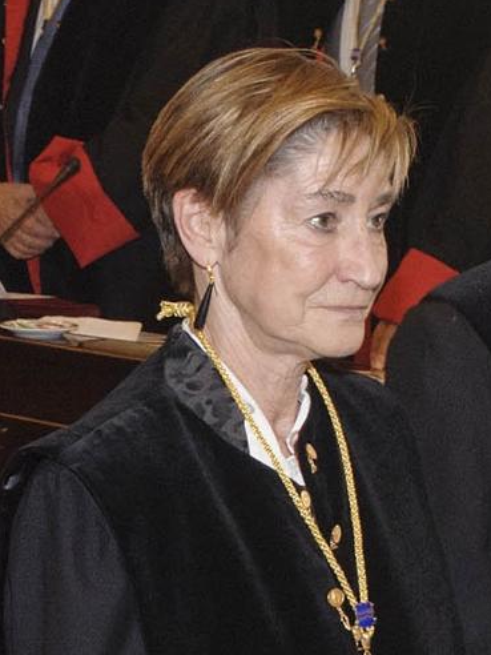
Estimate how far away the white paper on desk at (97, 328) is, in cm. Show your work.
Opposite edges: (41, 322), (141, 333)
Actual size ~ 19.3 cm
Size in the image = sqrt((141 - 41)**2 + (333 - 322)**2) = 101 px
Focal length ~ 1960 px
Distance = focal length * actual size / size in the image = 1960 * 19.3 / 101 = 374.5 cm
